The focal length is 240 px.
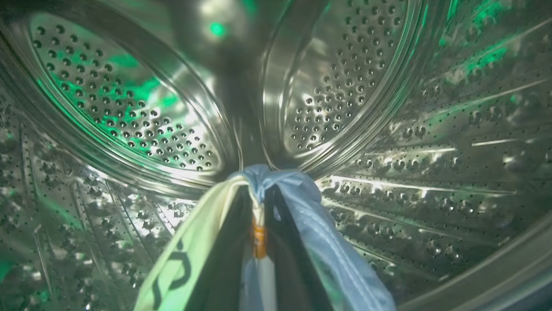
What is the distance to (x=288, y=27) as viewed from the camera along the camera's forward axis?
26.8cm

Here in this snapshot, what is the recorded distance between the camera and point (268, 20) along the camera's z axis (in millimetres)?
259

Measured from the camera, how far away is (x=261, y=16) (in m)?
0.255

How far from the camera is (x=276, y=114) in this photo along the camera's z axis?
1.064 feet

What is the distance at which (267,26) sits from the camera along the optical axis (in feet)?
0.864

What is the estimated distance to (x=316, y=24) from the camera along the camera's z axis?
0.890 ft
